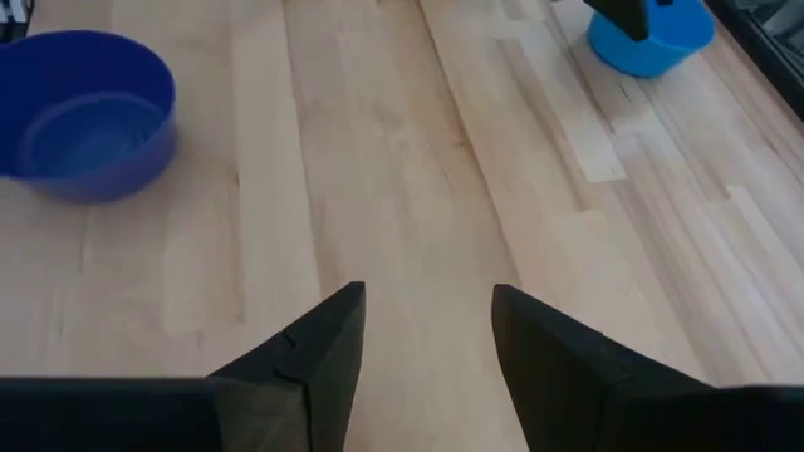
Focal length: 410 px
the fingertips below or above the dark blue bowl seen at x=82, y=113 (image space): below
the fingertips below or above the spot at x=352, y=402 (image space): above
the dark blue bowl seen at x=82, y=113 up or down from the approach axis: up
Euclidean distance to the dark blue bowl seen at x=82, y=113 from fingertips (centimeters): 33.6
